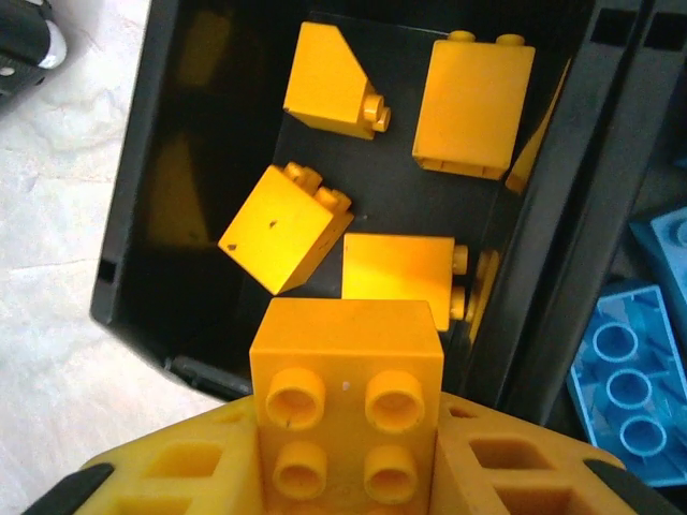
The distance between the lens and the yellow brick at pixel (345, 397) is 7 centimeters.
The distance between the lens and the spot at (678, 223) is 13 centimeters.
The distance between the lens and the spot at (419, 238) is 15 centimeters.
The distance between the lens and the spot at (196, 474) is 7 centimeters.
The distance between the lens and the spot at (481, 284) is 12 centimeters.
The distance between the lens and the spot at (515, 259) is 9 centimeters.
